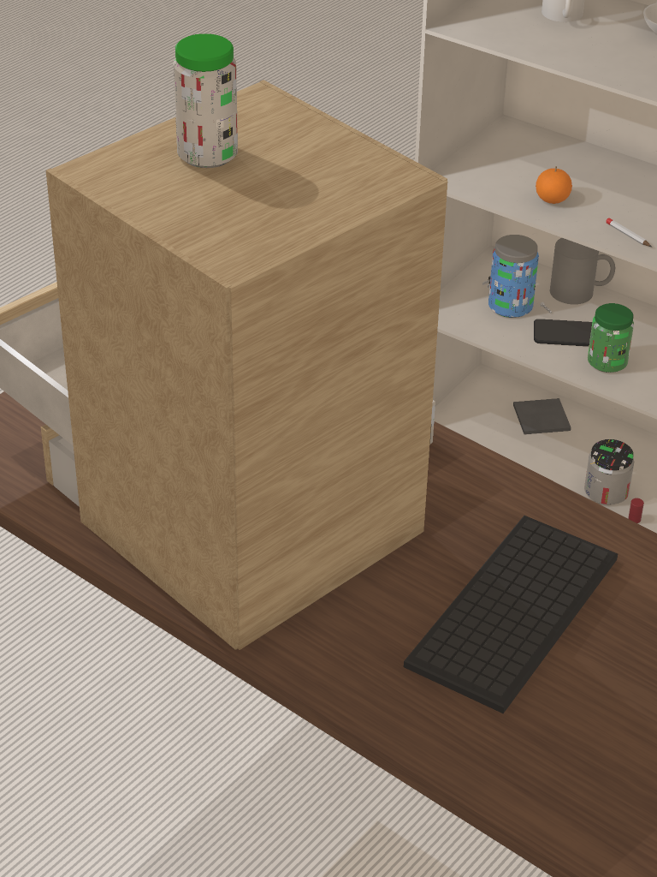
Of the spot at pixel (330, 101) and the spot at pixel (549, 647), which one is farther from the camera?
spot at pixel (330, 101)
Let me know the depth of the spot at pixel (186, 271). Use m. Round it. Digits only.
1.7
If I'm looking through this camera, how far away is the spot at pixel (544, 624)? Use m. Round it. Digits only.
2.0
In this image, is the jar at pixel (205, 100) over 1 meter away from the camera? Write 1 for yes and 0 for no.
1
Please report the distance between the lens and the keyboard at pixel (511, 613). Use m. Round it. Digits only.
2.0
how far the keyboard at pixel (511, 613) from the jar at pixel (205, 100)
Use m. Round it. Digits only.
0.7
